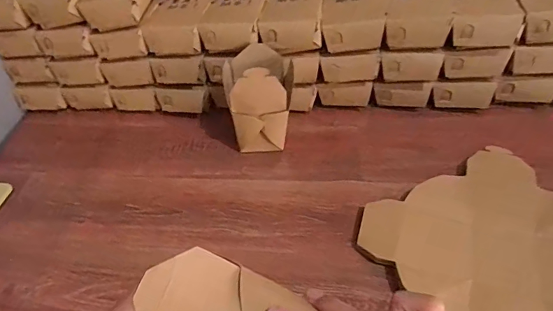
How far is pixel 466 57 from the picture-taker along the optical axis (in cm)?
65.5

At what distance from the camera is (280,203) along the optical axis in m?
0.568

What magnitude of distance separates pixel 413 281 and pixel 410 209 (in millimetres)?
98

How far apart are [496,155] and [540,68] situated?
0.577ft

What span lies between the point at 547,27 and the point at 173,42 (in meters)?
0.532

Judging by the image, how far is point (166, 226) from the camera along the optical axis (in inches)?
21.62

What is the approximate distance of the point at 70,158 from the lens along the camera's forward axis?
0.655m

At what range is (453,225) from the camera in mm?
514

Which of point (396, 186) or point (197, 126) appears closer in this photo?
point (396, 186)

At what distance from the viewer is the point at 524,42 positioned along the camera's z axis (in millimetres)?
639

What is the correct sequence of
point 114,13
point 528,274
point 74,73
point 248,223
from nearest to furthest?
point 528,274 → point 248,223 → point 114,13 → point 74,73

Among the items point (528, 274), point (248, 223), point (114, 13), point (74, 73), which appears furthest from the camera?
point (74, 73)

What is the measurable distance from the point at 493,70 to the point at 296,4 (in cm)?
31.7

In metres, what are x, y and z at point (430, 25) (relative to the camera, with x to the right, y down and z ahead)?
(0.216, -0.184, 0.624)

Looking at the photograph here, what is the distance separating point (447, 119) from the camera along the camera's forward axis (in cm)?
71.2

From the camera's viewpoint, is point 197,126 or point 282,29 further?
point 197,126

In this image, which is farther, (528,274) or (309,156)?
(309,156)

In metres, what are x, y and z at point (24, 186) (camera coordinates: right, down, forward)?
(-0.387, 0.049, 0.601)

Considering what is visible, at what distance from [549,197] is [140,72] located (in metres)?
0.611

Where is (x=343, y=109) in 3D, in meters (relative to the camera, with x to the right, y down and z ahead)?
(0.113, -0.078, 0.738)

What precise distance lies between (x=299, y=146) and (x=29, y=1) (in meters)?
0.464

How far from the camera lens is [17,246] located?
1.700 ft

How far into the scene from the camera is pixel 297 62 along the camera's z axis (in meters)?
0.669
